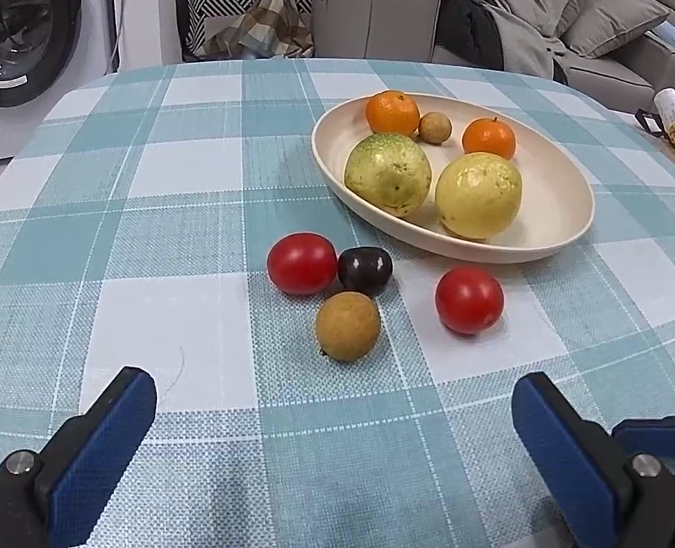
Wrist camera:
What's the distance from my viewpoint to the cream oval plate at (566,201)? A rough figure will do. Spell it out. Twenty-seven centimetres.
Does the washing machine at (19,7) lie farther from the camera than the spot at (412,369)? Yes.
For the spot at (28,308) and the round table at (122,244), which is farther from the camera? The round table at (122,244).
